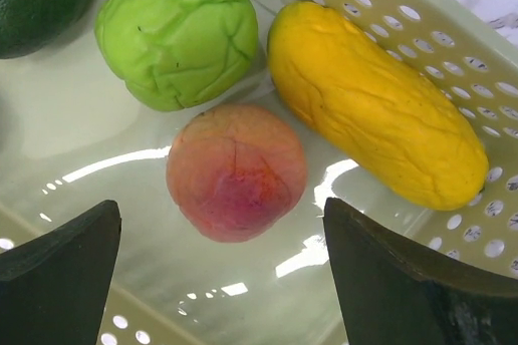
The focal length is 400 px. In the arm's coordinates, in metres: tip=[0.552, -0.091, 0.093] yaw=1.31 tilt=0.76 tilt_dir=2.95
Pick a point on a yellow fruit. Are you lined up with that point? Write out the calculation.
Yellow fruit: pixel (372, 107)
Where the gripper would land, going straight down: (221, 204)
Error right in the image ≈ 0.062 m
Error up in the image ≈ 0.037 m
Image right, in the arm's axes = (cos(yaw), sin(yaw)) = (cos(1.31), sin(1.31)) = (0.258, 0.966)
Image up, in the arm's axes = (-sin(yaw), cos(yaw)) = (-0.966, 0.258)
Move = error right * image right + error up * image up = 0.062 * (0.258, 0.966) + 0.037 * (-0.966, 0.258) = (-0.020, 0.069) m
Goal = tip + move = (0.552, -0.091) + (-0.020, 0.069) = (0.532, -0.022) m
Length of the move = sqrt((-0.020)^2 + 0.069^2) = 0.072 m
Lined up (within 0.02 m)? 0.072 >= 0.02, so no
